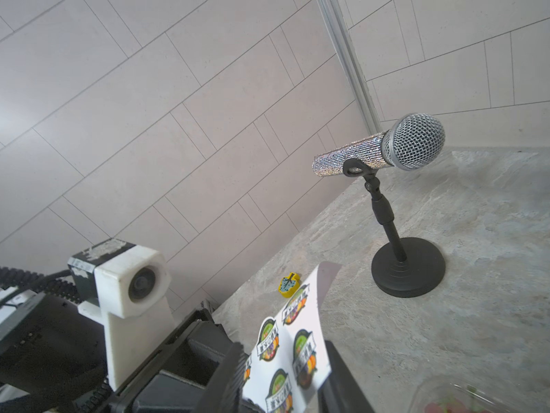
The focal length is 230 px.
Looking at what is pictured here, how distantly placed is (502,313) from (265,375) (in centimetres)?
34.5

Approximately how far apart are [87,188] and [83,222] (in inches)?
3.03

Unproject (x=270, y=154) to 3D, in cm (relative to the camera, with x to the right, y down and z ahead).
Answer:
(-1.4, -13.5, 66.7)

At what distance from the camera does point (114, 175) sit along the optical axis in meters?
0.56

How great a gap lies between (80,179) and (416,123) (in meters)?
0.66

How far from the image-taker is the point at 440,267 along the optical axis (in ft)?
1.17

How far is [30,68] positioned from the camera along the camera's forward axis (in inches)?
18.88

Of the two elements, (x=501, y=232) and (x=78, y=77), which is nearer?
(x=501, y=232)

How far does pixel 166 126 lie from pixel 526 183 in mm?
725

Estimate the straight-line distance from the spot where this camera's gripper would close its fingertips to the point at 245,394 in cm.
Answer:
4.3

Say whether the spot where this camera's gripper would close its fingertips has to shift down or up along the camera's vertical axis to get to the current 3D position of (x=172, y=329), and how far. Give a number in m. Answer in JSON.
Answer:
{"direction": "down", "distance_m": 0.035}

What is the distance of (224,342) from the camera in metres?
0.17

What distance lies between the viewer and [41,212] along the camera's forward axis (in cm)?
52.6

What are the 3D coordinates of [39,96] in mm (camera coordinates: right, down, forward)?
(-476, -207, 490)

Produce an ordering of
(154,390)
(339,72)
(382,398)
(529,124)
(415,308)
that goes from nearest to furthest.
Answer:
1. (154,390)
2. (382,398)
3. (415,308)
4. (529,124)
5. (339,72)

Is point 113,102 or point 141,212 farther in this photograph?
point 141,212

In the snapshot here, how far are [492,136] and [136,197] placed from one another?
819 mm

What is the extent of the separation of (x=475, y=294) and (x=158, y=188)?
659mm

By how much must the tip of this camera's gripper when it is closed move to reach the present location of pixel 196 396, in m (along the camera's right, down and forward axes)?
(-0.047, 0.045, 0.035)

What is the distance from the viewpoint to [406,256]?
39.2 centimetres

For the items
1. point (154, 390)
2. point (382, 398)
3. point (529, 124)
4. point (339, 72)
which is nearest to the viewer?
point (154, 390)

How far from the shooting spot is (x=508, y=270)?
309mm

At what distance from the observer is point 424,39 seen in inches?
19.46

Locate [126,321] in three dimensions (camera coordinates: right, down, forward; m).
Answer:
(-0.094, 0.068, 0.144)

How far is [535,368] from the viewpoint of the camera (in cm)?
23.2

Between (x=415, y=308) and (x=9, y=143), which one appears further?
(x=9, y=143)

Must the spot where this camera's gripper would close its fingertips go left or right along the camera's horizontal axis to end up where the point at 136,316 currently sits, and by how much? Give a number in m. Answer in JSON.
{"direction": "left", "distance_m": 0.093}
